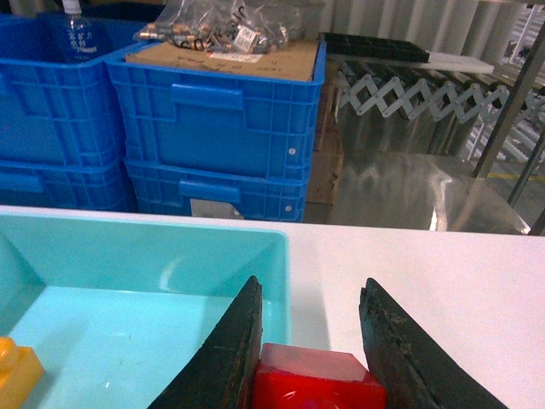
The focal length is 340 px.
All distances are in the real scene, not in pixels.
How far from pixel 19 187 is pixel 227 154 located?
0.34m

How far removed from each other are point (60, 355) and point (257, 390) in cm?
33.3

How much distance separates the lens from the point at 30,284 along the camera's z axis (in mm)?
394

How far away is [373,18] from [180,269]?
1854mm

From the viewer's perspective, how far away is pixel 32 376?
0.980 feet

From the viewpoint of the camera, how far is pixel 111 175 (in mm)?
567

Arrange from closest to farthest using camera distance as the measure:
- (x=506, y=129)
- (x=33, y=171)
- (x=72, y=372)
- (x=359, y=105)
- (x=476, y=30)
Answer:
(x=72, y=372), (x=33, y=171), (x=506, y=129), (x=359, y=105), (x=476, y=30)

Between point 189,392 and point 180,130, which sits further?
point 180,130

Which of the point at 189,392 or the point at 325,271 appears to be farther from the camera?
the point at 325,271

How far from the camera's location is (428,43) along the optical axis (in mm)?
1837

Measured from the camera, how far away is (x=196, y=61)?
584mm

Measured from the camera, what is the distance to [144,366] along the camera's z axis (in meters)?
0.33

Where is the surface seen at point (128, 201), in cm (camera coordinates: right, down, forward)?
(-27.4, -2.1, 62.9)

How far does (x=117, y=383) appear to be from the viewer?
0.31m

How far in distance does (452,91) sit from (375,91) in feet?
1.04

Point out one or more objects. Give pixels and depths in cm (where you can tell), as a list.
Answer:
- red block (310, 380): 7.7 cm
- blue box (170, 256): 37.1 cm
- shiny steel shelf (409, 182)

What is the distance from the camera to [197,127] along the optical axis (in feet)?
1.73

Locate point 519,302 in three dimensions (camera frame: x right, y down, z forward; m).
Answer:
(0.319, 0.117, 0.446)
